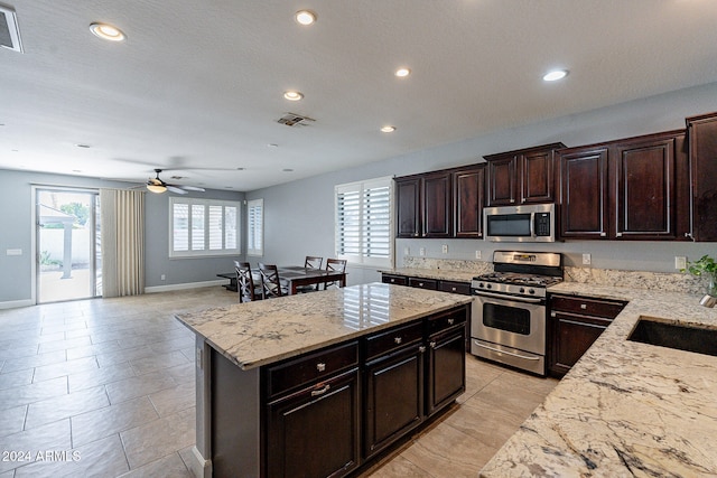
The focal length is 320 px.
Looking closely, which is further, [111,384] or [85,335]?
[85,335]

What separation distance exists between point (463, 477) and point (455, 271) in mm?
2767

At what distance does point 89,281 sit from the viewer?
23.6 feet

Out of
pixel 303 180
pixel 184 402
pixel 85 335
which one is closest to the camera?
pixel 184 402

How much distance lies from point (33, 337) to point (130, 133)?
325 centimetres

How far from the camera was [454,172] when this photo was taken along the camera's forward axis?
4199 millimetres

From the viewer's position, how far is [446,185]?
429 centimetres

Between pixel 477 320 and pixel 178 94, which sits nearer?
pixel 178 94

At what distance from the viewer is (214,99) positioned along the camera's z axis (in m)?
3.03

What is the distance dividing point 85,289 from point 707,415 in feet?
30.9

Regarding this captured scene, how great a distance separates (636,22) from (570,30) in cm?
36

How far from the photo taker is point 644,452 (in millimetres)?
764

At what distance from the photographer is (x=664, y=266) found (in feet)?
9.83

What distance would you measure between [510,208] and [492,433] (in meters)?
2.31

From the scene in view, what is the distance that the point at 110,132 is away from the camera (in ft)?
13.0

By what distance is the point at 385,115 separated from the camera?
3.48 metres

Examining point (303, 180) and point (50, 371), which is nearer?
point (50, 371)

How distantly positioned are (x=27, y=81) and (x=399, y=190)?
4022mm

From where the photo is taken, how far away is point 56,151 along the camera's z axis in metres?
4.82

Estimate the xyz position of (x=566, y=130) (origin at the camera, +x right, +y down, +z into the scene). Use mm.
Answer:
(2263, -1183, 3535)

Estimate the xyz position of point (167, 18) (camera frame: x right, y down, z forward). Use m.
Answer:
(-1.12, -1.29, 1.90)

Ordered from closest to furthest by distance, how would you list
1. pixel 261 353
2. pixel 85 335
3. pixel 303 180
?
pixel 261 353
pixel 85 335
pixel 303 180

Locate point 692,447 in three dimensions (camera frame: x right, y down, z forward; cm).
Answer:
(81, 51, 79)
